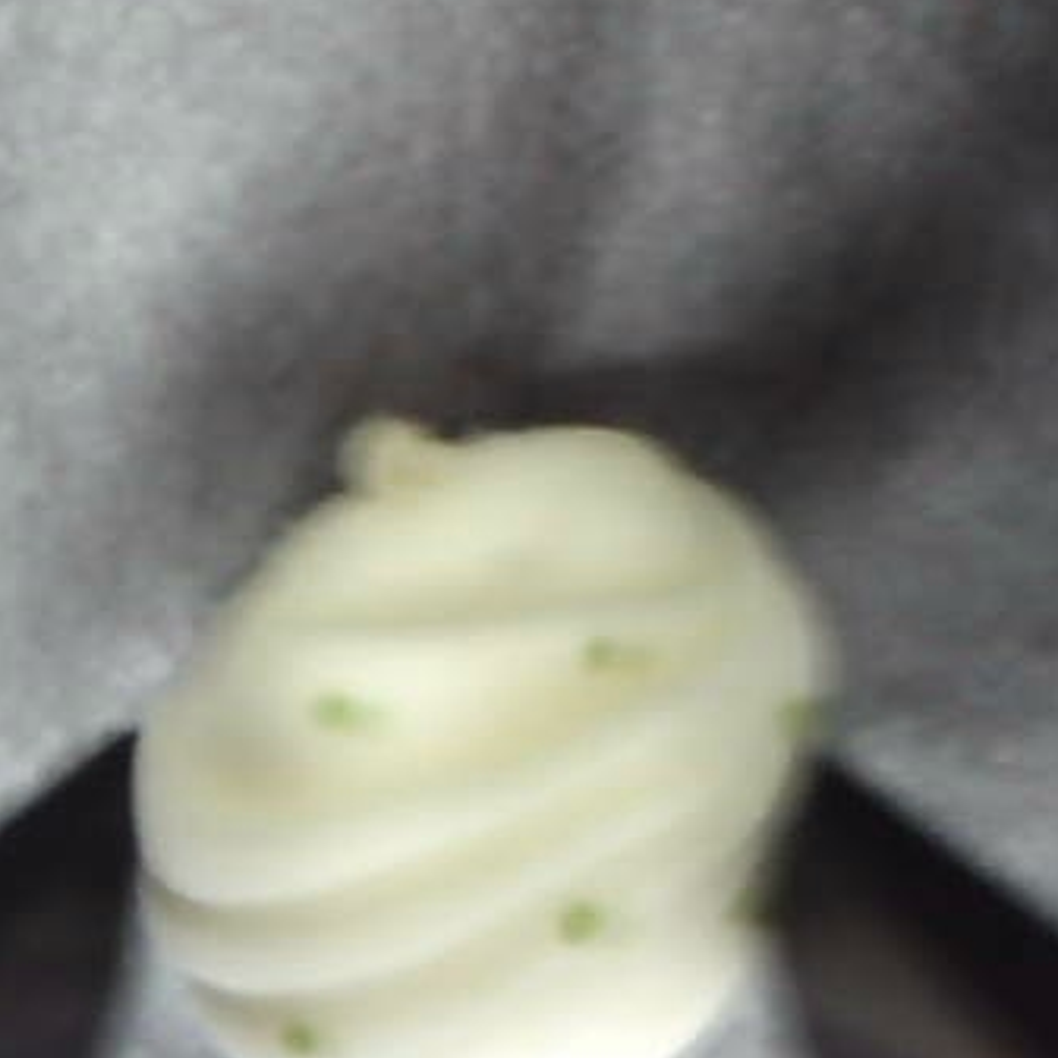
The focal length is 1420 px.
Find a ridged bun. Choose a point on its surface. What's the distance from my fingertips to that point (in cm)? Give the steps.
Where the fingertips would meet: at (455, 771), depth ≈ 12.3 cm
Ridged bun: at (483, 782), depth ≈ 9.2 cm
Ahead = object depth - fingertip depth = 9.2 - 12.3 = -3.1 cm
Right of the fingertips ≈ 0.2 cm
Down from the fingertips ≈ -0.7 cm
Distance = √(ahead² + right² + down²) = √((-3.1)² + 0.2² + (-0.7)²) = 3.2 cm
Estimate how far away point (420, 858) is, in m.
0.093
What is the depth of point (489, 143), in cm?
11.4
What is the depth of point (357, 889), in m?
0.093
